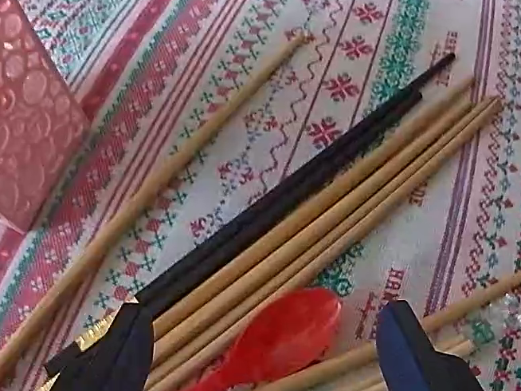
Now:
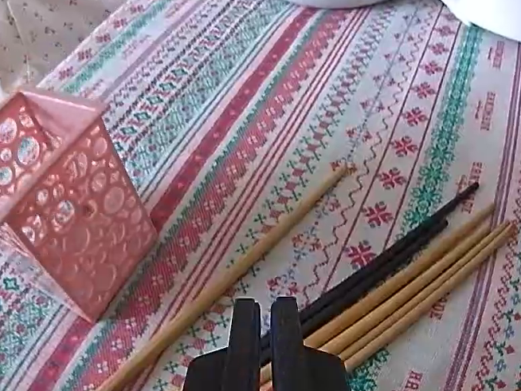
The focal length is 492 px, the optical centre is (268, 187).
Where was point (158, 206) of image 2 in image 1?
[91, 93]
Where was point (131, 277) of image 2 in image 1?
[62, 176]
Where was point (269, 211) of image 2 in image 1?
[216, 88]
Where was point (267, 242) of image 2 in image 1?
[215, 123]
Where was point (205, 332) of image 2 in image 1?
[148, 232]
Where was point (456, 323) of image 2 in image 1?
[439, 211]
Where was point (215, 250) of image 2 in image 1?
[156, 137]
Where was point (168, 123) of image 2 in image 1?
[100, 2]
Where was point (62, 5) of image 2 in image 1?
out of view
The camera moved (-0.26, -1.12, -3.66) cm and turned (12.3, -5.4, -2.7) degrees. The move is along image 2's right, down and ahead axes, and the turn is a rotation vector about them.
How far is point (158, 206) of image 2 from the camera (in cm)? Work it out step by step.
Same point in image 1: (91, 93)
Lens distortion: too large to triangulate
Estimated depth ≈ 30.6 cm
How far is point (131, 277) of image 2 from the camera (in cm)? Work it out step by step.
Same point in image 1: (62, 176)
Lens distortion: too large to triangulate
Estimated depth ≈ 27.2 cm
